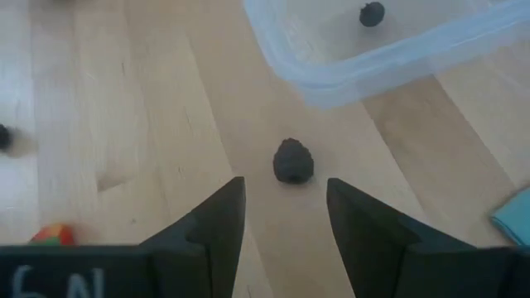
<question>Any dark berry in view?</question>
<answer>yes</answer>
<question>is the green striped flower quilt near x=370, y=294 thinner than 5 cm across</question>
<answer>no green striped flower quilt in view</answer>
